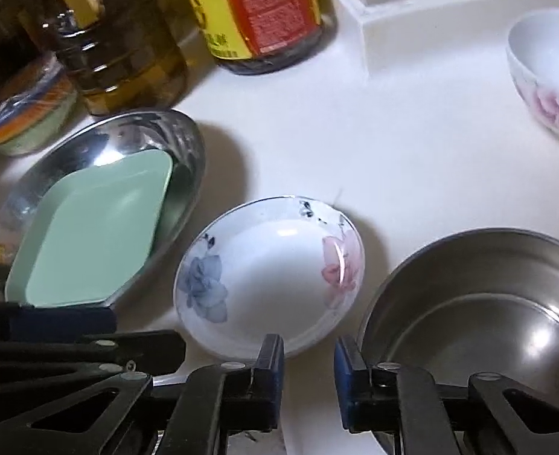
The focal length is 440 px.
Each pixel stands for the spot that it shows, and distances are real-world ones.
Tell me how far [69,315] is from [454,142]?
25.0 centimetres

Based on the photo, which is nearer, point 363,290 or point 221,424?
point 221,424

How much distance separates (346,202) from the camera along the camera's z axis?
277 mm

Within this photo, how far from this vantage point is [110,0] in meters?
0.33

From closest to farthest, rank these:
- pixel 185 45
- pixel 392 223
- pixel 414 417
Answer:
pixel 414 417 < pixel 392 223 < pixel 185 45

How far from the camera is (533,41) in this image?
258 mm

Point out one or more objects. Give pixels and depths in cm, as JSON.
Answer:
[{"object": "steel bowl", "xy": [501, 328], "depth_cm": 19.6}, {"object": "green plate", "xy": [91, 237], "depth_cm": 32.6}, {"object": "dish", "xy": [272, 274], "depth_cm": 25.7}]

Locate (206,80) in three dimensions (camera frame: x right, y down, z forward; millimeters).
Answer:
(-73, -145, 431)

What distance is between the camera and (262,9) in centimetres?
35.1

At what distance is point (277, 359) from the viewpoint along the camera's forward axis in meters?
0.11

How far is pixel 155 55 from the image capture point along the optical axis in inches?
15.11

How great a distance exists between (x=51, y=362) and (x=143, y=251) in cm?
17.7

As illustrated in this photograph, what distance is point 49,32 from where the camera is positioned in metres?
0.34

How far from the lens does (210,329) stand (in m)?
0.23

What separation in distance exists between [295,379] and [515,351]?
0.11 m

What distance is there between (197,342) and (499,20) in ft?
1.09

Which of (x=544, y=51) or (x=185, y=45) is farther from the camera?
(x=185, y=45)

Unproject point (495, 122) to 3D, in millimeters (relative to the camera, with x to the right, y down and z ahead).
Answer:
(149, -74, 285)
